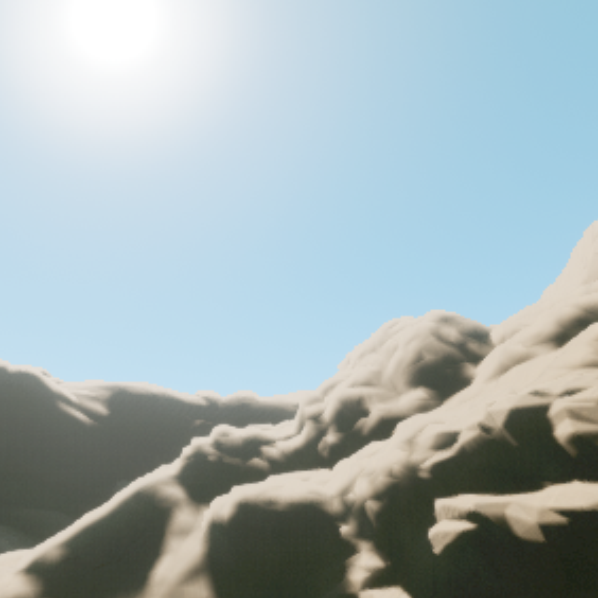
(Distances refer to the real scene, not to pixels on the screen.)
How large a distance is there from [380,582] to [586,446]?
24.3ft

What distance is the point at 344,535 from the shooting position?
2296 cm

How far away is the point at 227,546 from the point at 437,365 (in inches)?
488

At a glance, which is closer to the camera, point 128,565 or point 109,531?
point 128,565

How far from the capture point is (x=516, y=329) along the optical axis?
29093 millimetres

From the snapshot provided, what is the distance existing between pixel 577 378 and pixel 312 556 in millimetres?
10810

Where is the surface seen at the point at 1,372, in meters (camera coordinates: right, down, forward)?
(-22.31, 5.59, 47.75)

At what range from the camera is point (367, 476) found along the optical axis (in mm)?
23060

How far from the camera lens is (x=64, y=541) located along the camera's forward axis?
1102 inches

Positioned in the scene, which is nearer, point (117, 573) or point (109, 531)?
point (117, 573)

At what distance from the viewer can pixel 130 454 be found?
5270 centimetres

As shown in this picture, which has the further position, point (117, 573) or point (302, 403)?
point (302, 403)

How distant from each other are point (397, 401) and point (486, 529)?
42.3 feet

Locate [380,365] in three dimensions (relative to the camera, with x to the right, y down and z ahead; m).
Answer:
(3.78, 3.48, 33.94)

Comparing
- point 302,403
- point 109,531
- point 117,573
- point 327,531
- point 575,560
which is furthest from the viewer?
point 302,403

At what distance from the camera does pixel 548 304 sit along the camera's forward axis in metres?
28.6

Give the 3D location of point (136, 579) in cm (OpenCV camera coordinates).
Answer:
(-655, 1134, 2567)

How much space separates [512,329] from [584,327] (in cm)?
381

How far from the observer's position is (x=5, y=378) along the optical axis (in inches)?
1876

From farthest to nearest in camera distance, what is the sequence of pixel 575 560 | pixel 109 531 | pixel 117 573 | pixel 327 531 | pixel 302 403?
pixel 302 403 → pixel 109 531 → pixel 117 573 → pixel 327 531 → pixel 575 560

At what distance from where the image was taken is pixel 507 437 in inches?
753

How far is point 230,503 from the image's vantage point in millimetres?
25178

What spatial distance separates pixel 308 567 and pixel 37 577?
11.5 meters
